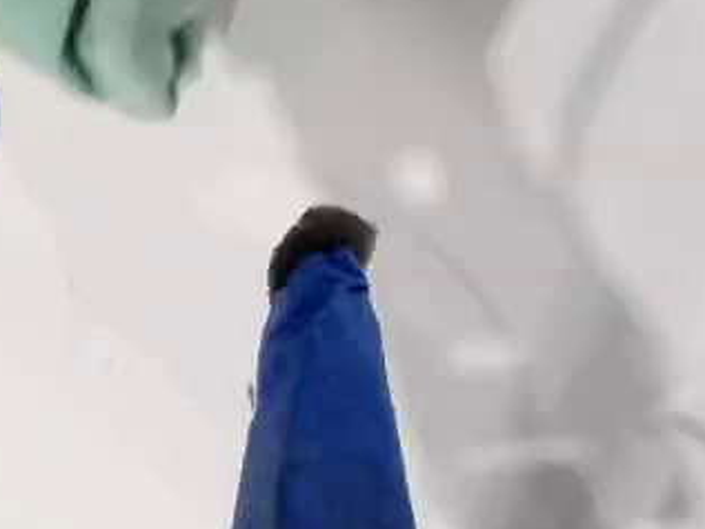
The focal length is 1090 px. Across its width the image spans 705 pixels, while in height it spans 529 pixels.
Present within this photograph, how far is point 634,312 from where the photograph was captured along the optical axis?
0.268 m

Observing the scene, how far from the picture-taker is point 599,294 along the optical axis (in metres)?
0.270

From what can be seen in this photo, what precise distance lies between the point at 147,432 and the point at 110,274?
54 millimetres

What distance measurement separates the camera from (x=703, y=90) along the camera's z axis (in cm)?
23.6

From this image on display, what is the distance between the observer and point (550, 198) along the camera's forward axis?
0.265 m

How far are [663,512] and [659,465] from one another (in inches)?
0.55

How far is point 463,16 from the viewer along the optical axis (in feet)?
0.826

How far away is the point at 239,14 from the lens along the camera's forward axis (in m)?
0.276

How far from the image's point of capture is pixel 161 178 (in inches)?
12.09

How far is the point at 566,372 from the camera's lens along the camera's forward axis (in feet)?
0.925

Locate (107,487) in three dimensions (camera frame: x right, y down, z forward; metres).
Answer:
(-0.082, 0.075, 0.359)

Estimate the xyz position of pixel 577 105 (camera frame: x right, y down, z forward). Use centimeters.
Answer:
(5.0, -3.5, 25.0)

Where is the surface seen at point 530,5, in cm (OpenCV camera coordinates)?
(3.8, -5.5, 24.3)

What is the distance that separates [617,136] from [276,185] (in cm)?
9.1

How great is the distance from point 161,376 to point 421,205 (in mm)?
105

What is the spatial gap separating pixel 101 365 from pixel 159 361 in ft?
0.073

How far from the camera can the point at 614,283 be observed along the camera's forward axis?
0.267m

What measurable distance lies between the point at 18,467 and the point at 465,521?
162mm
